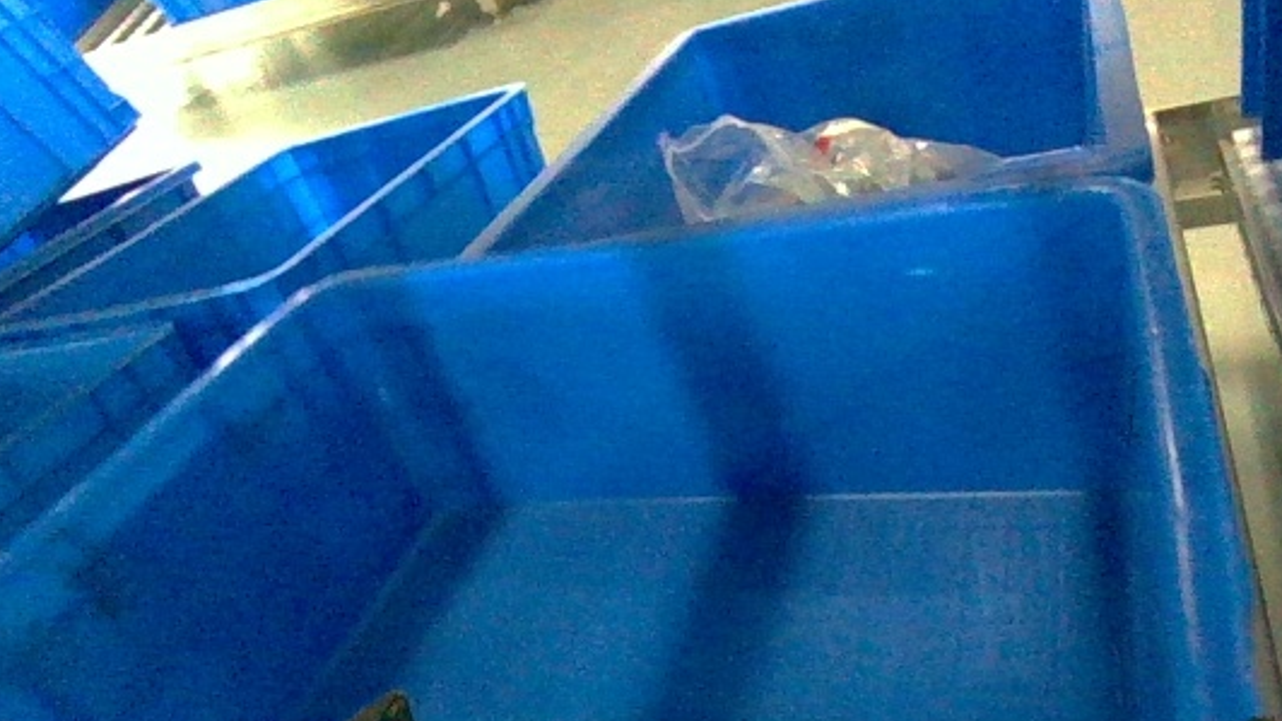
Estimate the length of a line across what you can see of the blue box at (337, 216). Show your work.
Real size ≈ 46.5 cm
Endpoints: (55, 337), (534, 133)
Size in the image = sqrt((534 - 55)^2 + (337 - 133)^2) = 521 px
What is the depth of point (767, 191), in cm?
64.2
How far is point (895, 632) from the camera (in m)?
0.444
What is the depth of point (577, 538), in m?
0.555
